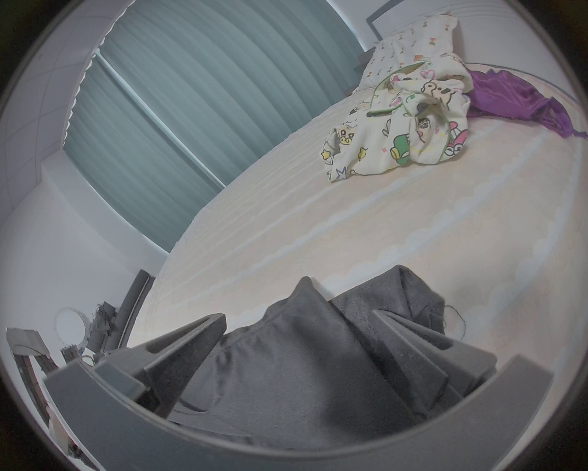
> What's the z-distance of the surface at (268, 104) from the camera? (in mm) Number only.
1078
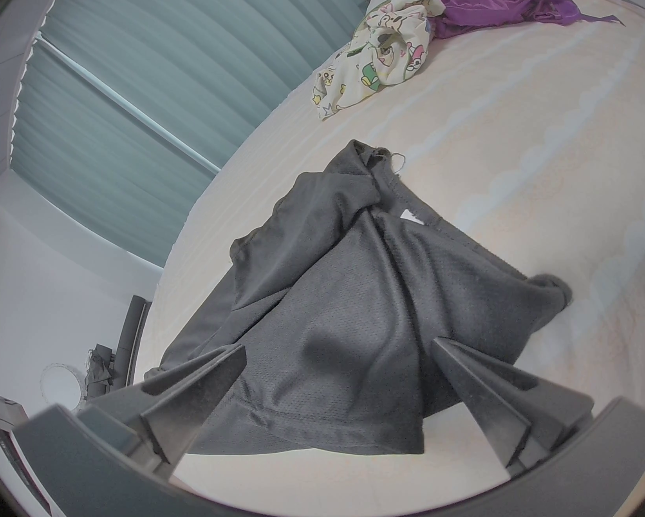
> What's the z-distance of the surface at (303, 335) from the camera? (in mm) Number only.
126
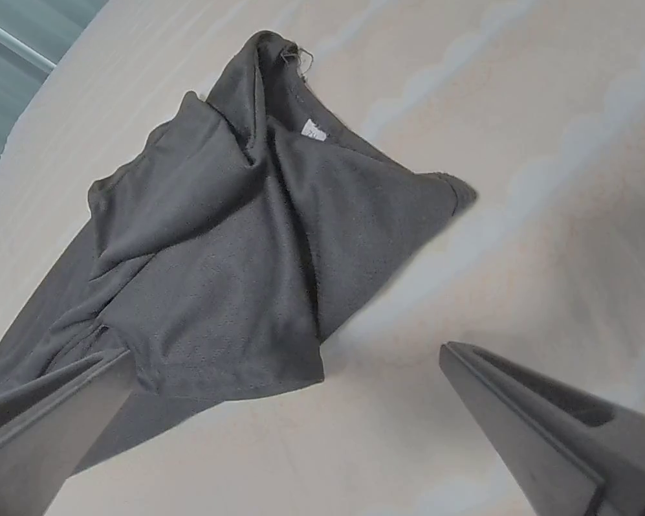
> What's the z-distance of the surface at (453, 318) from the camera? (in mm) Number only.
122
